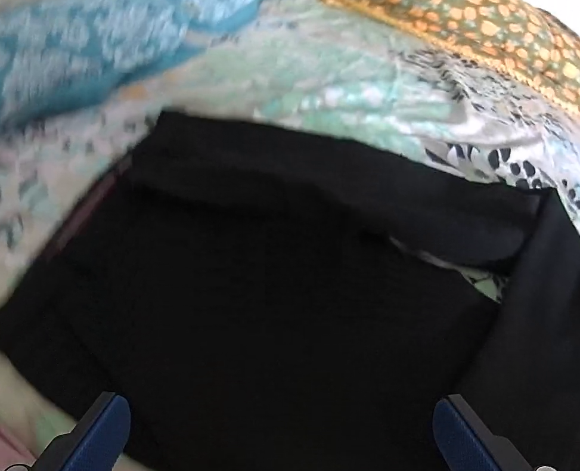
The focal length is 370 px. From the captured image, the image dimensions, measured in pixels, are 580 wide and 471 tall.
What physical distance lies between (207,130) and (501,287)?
368 millimetres

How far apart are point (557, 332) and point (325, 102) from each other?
1.436ft

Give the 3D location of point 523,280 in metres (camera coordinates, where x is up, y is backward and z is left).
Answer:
(-0.035, -0.301, -0.224)

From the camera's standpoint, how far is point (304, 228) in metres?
0.313

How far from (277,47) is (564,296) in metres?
0.662

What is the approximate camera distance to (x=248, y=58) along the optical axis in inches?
24.81

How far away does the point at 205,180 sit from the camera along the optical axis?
1.075 ft

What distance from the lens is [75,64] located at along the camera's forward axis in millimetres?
460

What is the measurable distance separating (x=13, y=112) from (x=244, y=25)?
604 millimetres

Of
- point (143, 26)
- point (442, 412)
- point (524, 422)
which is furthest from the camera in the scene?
point (143, 26)

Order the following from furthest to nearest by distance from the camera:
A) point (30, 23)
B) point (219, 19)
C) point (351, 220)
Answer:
point (219, 19), point (30, 23), point (351, 220)

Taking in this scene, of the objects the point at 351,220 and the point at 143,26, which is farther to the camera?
the point at 143,26

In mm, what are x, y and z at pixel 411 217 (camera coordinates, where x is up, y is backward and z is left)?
(19, -344, -117)

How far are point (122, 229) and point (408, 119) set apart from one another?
1.503 ft

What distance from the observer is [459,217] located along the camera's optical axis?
358 mm

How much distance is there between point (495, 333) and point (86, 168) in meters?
0.438

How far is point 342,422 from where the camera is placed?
0.208 m

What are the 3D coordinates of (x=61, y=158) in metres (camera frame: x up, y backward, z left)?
(0.102, -0.375, 0.271)

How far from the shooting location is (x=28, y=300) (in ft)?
0.740

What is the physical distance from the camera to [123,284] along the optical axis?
25.7cm

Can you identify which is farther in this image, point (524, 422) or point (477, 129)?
point (477, 129)

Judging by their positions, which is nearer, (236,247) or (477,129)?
(236,247)

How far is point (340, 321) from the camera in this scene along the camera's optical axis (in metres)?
0.261
